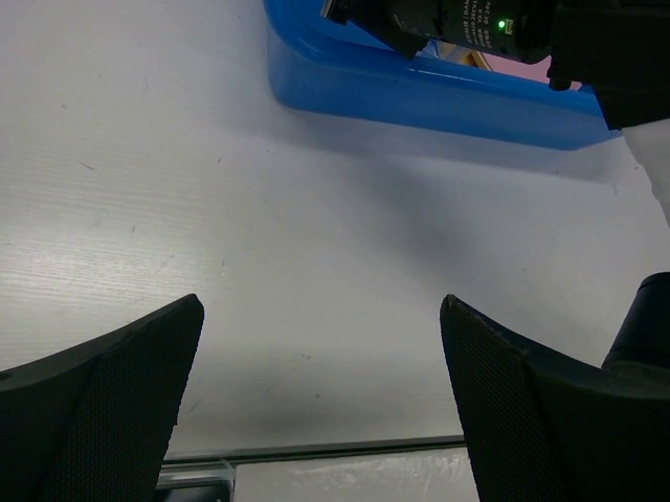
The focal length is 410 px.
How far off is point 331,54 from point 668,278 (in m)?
0.319

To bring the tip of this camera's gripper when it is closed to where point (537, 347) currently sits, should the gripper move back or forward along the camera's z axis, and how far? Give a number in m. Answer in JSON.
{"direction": "back", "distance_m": 0.054}

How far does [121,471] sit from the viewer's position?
3.67 inches

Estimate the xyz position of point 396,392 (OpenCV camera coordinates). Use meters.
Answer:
(0.064, 0.145, 0.430)

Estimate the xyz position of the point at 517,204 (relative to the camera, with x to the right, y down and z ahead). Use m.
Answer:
(0.238, -0.066, 0.533)

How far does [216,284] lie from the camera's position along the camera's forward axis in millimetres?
382

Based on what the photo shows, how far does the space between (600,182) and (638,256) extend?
0.406 feet

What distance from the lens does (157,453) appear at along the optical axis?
111mm

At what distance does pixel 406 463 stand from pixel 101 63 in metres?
0.488

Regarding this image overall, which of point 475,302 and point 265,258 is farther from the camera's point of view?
point 475,302

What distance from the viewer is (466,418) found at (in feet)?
0.382

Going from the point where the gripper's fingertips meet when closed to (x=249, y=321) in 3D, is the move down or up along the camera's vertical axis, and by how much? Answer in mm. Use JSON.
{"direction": "down", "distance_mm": 46}

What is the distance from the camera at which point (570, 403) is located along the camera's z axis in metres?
0.065

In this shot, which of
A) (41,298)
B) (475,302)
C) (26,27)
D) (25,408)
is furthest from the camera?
(475,302)

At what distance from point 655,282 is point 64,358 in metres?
0.400

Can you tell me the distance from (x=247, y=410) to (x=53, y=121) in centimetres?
30.7

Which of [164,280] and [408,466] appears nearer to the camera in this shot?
[164,280]

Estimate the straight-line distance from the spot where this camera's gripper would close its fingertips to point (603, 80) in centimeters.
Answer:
15.5

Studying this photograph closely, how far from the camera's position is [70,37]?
14.52 inches

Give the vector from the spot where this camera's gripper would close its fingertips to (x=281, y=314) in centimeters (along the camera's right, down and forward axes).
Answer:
(-4.6, 4.1, 25.0)

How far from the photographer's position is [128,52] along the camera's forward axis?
0.385 m

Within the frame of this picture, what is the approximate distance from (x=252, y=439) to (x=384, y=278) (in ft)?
0.675

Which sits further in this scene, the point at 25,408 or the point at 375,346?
the point at 375,346

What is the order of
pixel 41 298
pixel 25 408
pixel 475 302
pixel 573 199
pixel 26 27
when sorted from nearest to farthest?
pixel 25 408 → pixel 41 298 → pixel 26 27 → pixel 475 302 → pixel 573 199

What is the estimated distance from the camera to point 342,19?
253 millimetres

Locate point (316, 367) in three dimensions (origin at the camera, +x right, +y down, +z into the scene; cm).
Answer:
(-1.8, 11.1, 40.4)

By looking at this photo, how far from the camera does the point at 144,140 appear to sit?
0.378 m
